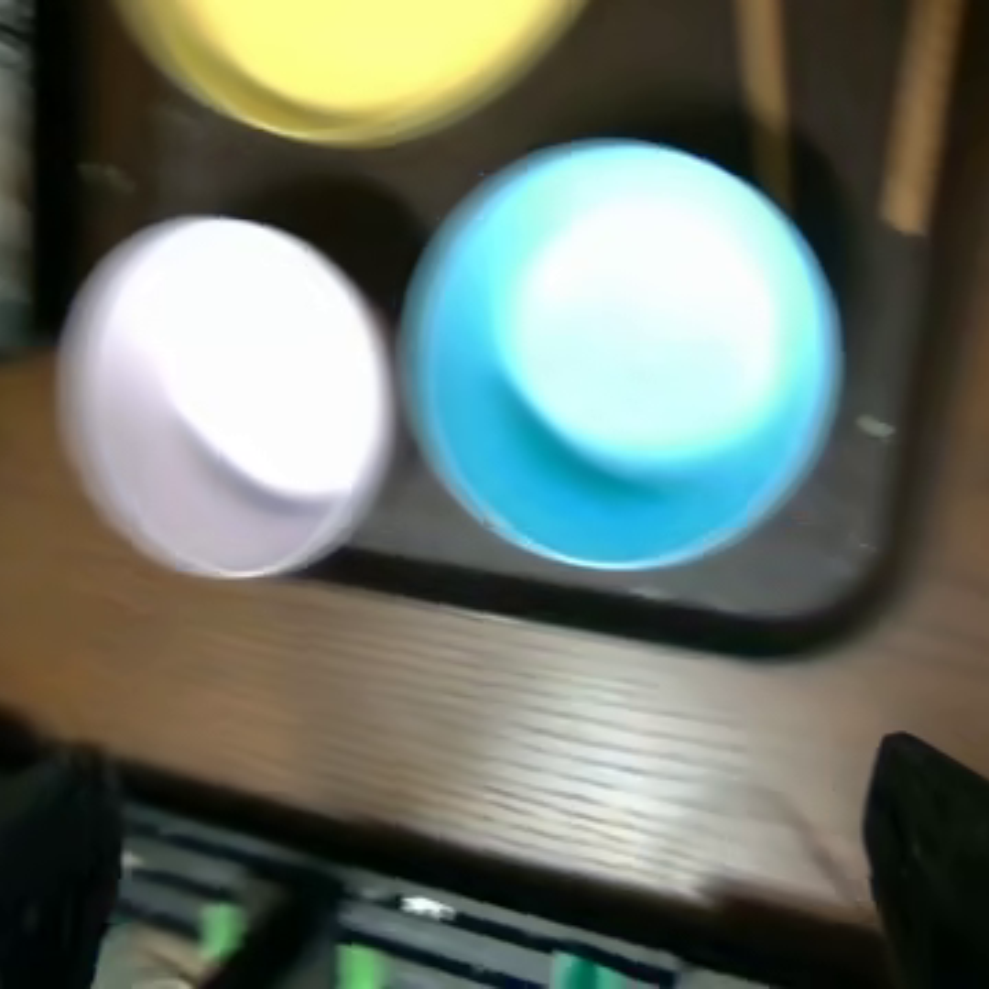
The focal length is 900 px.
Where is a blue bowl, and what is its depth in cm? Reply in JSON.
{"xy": [619, 350], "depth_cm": 29.1}
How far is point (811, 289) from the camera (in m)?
0.232
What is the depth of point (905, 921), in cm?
9.2
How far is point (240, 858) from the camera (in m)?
0.371
